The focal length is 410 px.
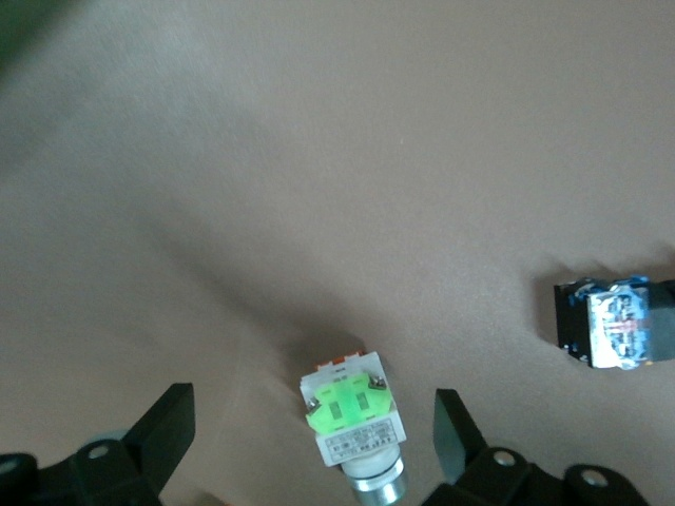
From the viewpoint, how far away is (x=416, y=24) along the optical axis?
183 mm

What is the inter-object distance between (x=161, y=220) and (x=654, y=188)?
233mm

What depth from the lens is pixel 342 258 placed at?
19.2cm

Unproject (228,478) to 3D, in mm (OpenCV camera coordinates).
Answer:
(-55, 108, 199)

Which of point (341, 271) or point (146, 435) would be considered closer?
point (146, 435)

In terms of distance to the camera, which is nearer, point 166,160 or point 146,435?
point 146,435

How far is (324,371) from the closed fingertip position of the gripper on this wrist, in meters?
0.02

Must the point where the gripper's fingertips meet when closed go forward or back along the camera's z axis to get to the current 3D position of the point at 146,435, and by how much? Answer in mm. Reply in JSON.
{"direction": "back", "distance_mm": 49}

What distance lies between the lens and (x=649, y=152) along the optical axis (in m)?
0.19

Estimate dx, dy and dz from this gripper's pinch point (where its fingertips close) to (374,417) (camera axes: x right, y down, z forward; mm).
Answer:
(24, 4, 3)

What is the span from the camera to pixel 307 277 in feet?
0.63

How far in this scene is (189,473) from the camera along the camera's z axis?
0.650ft

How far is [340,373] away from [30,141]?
0.564ft

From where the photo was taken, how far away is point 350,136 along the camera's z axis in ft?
0.61

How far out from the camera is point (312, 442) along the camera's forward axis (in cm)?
20.0

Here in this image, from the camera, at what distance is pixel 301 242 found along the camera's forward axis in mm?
190

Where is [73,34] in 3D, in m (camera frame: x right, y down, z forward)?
(-0.117, -0.098, 0.177)

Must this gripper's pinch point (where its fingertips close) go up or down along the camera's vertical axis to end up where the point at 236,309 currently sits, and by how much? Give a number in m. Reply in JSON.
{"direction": "up", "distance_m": 0.038}

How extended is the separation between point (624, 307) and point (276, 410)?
0.530ft

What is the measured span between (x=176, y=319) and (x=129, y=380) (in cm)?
3.7

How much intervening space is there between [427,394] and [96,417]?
0.524ft

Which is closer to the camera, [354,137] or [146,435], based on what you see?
[146,435]

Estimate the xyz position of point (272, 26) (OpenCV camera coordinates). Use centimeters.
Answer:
(-3.0, -10.3, 18.1)

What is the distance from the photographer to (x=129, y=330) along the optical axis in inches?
7.50

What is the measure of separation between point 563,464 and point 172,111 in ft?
0.84
